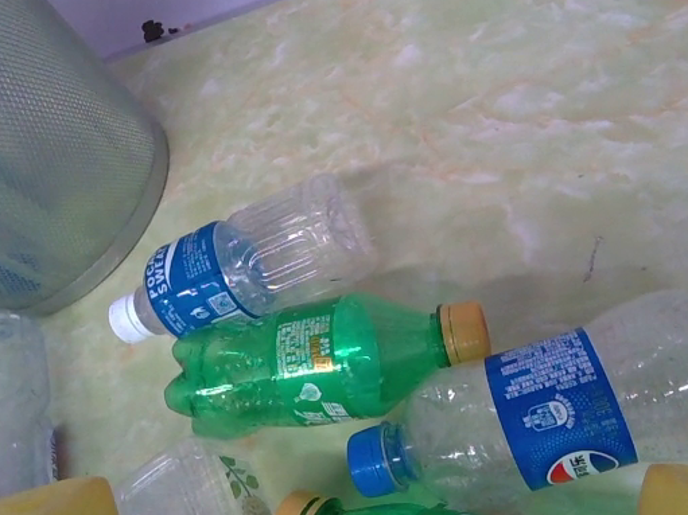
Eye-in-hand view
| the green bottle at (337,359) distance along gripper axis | 5.0 in |
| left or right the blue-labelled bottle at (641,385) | right |
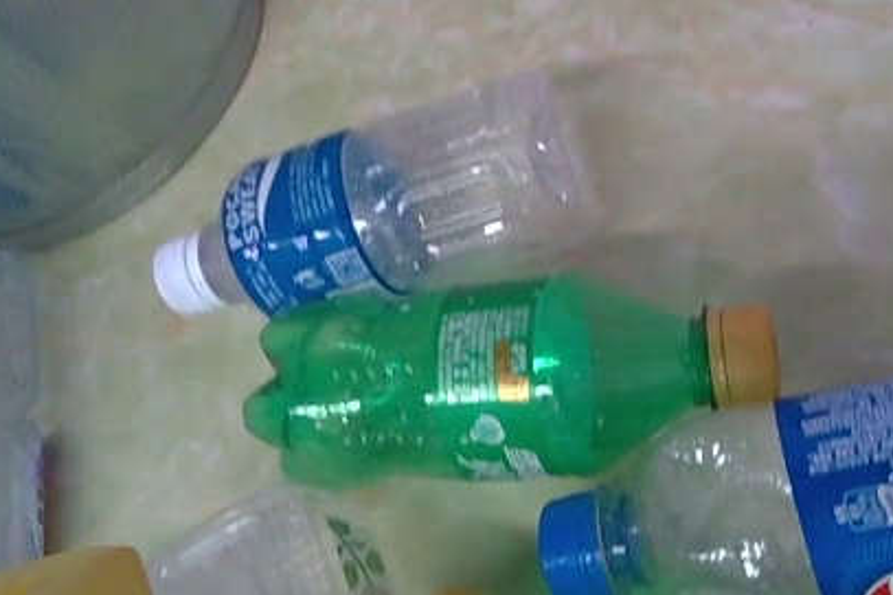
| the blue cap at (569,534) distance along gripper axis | 4.2 in |
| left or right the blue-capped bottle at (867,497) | right |
